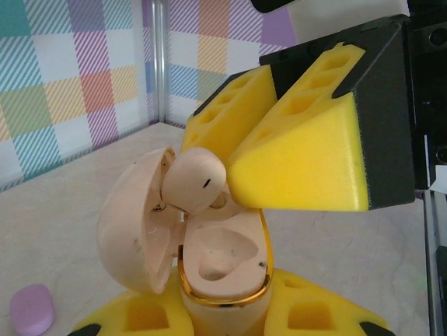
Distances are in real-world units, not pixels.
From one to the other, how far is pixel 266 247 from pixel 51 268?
439mm

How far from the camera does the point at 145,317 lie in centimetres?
6.9

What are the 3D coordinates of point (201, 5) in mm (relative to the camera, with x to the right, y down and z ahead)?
(-57, -411, 775)

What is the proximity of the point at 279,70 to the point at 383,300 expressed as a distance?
15.75 inches

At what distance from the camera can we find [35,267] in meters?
0.42

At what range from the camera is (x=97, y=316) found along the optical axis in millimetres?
64

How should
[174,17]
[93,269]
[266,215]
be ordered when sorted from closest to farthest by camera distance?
[93,269] → [266,215] → [174,17]

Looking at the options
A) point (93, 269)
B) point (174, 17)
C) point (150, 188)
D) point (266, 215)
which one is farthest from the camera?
point (174, 17)

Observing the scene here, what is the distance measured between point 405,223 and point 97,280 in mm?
534

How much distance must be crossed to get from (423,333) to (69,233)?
0.51m

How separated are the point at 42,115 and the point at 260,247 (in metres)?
0.68

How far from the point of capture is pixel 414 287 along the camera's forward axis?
0.43 metres

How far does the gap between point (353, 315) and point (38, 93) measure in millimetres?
699

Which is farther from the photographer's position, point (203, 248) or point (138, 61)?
point (138, 61)

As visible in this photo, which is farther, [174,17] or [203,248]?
[174,17]

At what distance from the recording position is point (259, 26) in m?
0.73

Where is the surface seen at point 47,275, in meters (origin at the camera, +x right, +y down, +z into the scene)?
(-0.237, 0.145, 0.407)

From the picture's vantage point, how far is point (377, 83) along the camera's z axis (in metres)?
0.08

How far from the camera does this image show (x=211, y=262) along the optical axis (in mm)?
73

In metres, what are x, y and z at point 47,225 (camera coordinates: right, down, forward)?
(-0.286, 0.093, 0.494)

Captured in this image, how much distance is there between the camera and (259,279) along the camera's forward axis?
6.3 centimetres

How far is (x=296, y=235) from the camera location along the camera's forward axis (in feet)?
1.68
